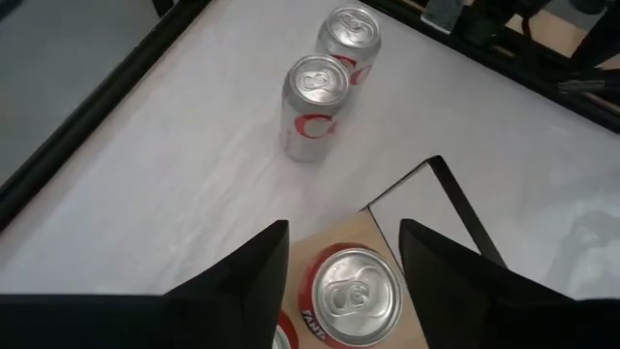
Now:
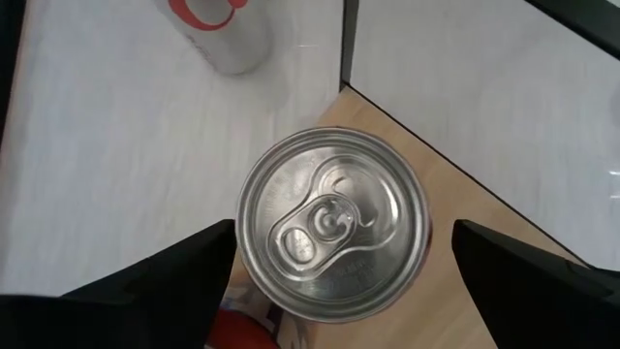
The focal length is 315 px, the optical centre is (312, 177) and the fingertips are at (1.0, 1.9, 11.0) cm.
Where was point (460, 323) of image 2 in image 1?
out of view
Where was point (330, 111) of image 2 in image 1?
[348, 218]
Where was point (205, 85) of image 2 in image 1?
[271, 155]
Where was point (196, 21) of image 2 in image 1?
[301, 130]
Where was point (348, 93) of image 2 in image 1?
[366, 214]
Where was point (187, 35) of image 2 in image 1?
[287, 130]
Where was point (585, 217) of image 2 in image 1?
out of view
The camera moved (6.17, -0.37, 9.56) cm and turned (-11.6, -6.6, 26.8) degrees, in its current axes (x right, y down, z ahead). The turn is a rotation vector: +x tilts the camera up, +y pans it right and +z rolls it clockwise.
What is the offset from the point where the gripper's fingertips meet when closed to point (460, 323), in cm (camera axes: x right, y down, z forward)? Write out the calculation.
Match in image 1: out of view, so can't triangulate
Depth ≈ 18.6 cm
Right of the camera = (x − centre x) × depth ÷ focal length = (460 − 312) × 18.6 ÷ 315 = 8.7 cm
Down from the camera = (y − centre y) × depth ÷ focal length = (323 − 177) × 18.6 ÷ 315 = 8.6 cm
From the fingertips = (right, down, depth) − fingertips = (8.7, 8.6, 18.6) − (1.0, 1.9, 11.0) = (7.7, 6.7, 7.6) cm
Between the fingers? no
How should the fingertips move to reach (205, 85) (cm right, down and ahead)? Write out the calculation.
Match in image 1: (271, 155)
Lens distortion: small
With the camera's turn undone = (271, 155) rotated by (11.6, 6.6, -26.8) degrees = (285, 105)
Disparity in x = 285 − 205 = 80 px
Pixels from centre = 285 − 312 = -27 px
Depth = (focal length × move right − pixels from centre × move ahead) ÷ disparity = (315 × 6.17 − (-27) × 9.56) ÷ 80 = (1943.55 − (-258.12)) ÷ 80 = 2201.67 ÷ 80 = 27.5 cm
Right of the camera = (x − centre x) × depth ÷ focal length = (205 − 312) × 27.5 ÷ 315 = -9.3 cm
Down from the camera = (y − centre y) × depth ÷ focal length = (85 − 177) × 27.5 ÷ 315 = -8.0 cm
From the fingertips = (right, down, depth) − fingertips = (-9.3, -8.0, 27.5) − (1.0, 1.9, 11.0) = (-10.3, -9.9, 16.5) cm
Between the fingers? no
